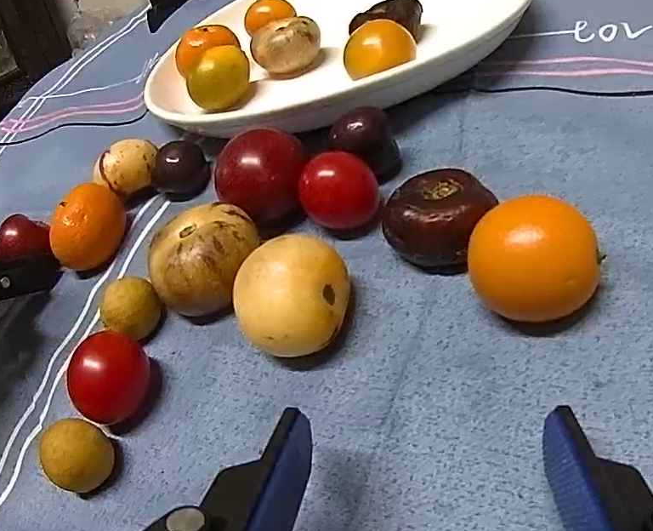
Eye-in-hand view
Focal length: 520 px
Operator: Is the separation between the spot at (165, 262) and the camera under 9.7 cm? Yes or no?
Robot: No
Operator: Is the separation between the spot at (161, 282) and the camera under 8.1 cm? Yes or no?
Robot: No
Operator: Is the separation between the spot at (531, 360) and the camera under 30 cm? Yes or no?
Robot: Yes
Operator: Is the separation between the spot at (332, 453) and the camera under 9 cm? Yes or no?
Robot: No
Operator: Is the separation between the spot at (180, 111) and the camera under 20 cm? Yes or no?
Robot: No
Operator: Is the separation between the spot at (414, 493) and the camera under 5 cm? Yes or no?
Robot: No
